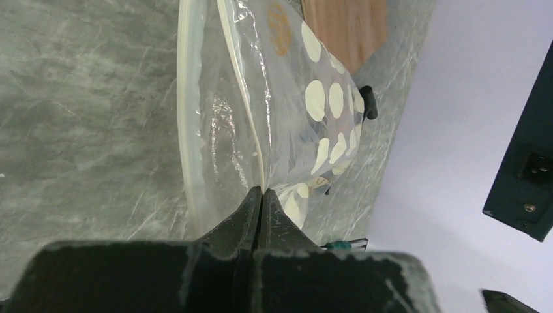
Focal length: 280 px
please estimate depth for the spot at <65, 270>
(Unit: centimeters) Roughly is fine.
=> 3 cm.
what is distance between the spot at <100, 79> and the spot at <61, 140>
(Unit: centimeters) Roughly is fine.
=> 5 cm.
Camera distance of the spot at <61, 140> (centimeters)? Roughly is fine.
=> 18 cm.
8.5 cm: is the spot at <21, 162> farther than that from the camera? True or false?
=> True.
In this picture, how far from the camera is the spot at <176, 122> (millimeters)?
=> 242 mm.
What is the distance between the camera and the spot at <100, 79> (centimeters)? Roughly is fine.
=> 19 cm.
